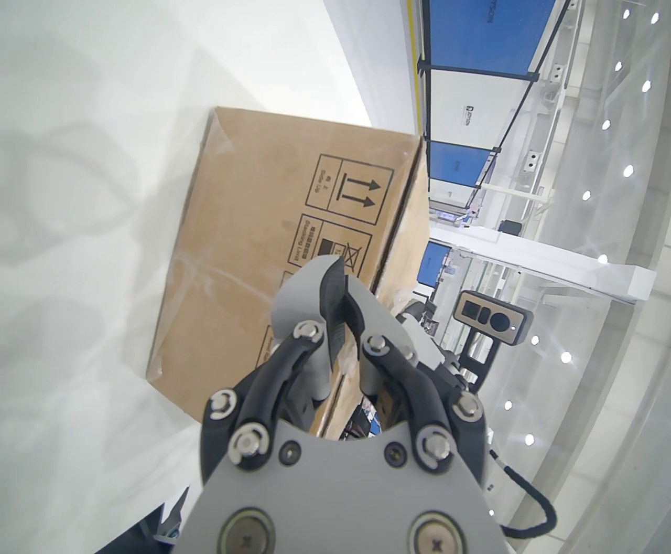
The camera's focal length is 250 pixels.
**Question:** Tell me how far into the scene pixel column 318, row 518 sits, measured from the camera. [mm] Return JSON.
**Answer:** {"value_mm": 48}

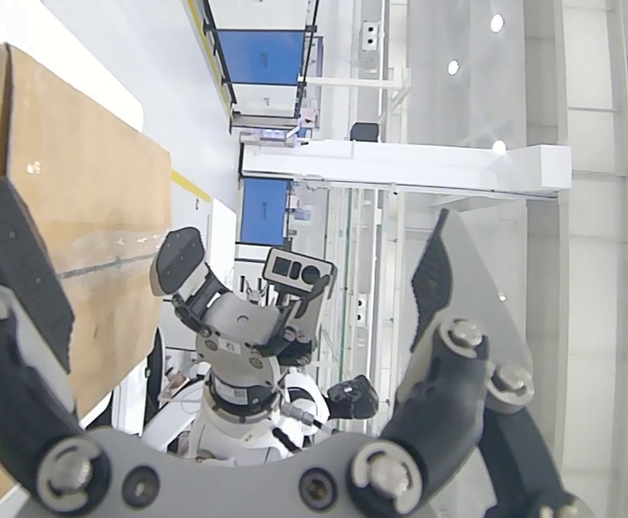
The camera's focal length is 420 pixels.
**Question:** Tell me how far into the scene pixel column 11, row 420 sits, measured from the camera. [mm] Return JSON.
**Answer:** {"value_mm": 63}

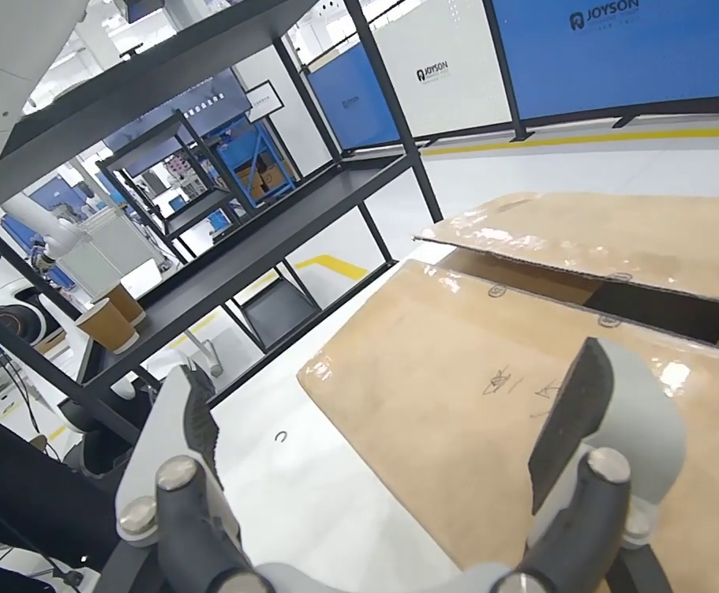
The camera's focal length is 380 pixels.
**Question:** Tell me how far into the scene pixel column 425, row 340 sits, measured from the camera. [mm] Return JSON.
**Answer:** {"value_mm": 215}

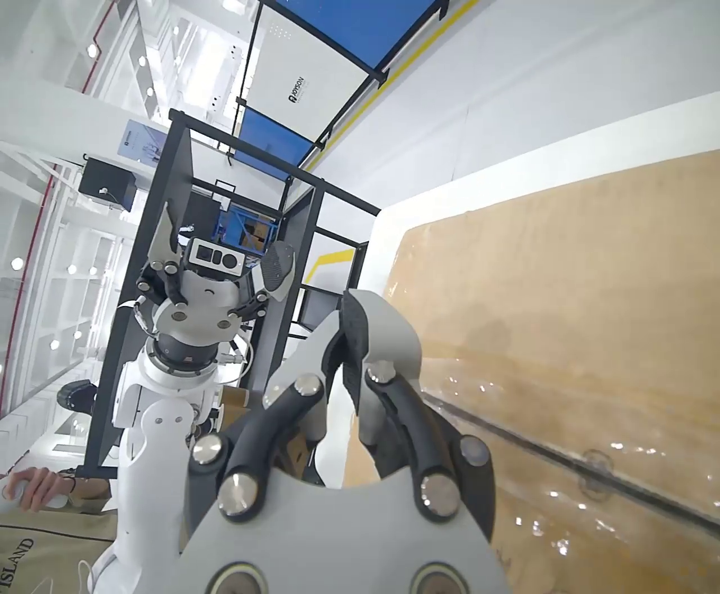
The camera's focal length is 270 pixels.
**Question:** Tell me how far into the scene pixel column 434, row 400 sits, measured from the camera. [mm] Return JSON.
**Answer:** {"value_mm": 155}

